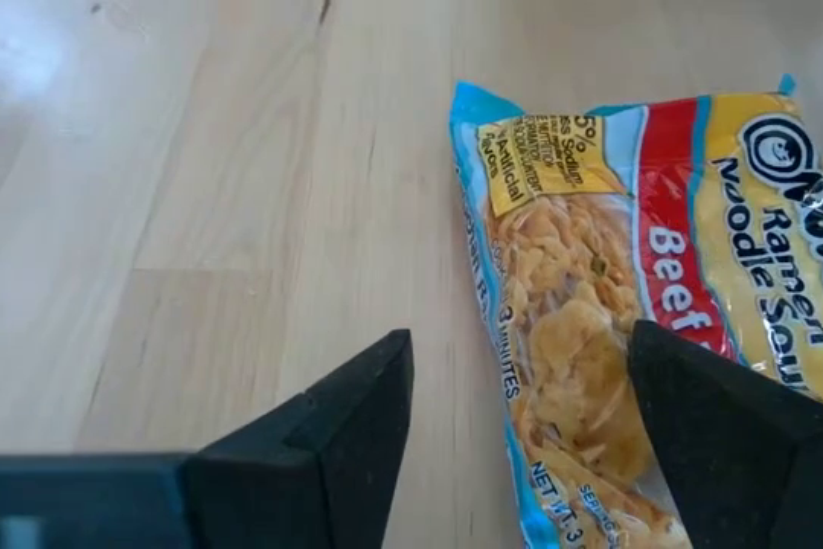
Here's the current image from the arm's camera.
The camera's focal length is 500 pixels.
(1) If the gripper moves 2 cm in the direction it points, is it still short of the yellow beef packet near (674, 290), or not?
Solution: Nope
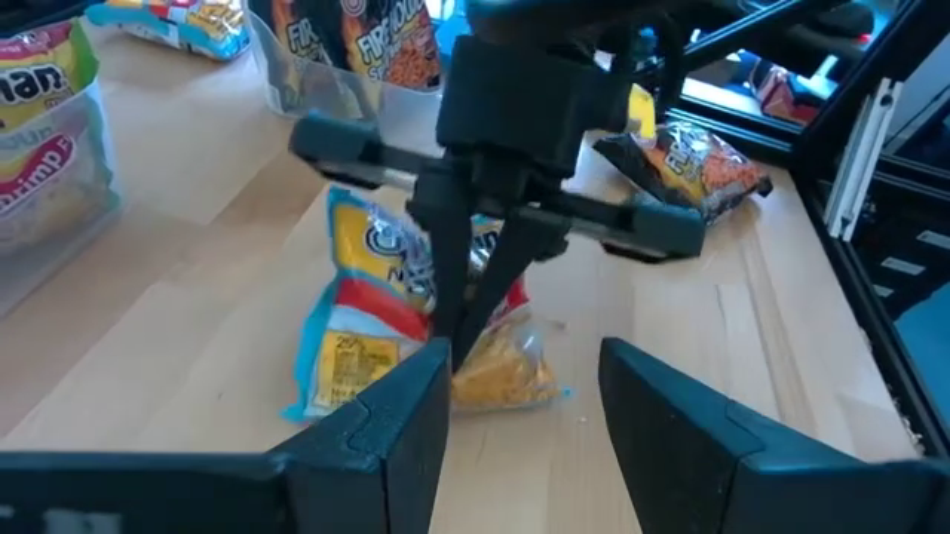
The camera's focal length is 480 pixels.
(2) If the gripper moves 30 cm in the direction it points, is it still short of the Maruchan noodle packet near (389, 319), or not?
Solution: Nope
